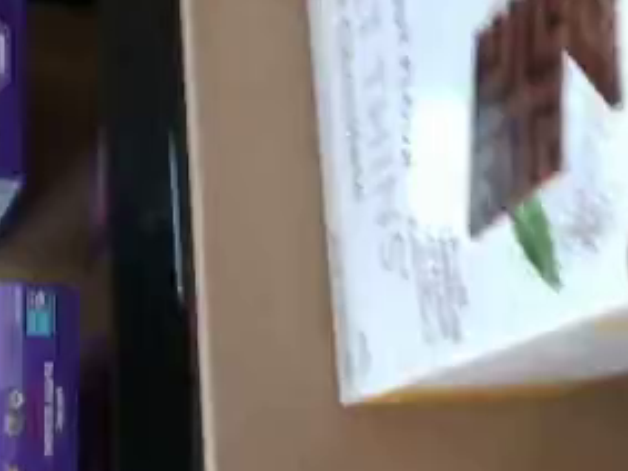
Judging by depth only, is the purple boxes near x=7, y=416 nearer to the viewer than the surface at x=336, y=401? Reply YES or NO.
NO
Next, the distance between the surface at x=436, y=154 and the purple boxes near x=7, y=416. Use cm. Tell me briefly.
Somewhere around 51.5 centimeters.
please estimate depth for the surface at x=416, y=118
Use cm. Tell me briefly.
It's about 25.4 centimeters away.
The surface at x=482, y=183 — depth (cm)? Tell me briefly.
Its depth is about 23.1 centimeters.
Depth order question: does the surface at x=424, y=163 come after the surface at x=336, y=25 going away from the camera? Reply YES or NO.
NO
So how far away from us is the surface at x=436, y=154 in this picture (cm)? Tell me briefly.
The depth is 24.7 centimeters.
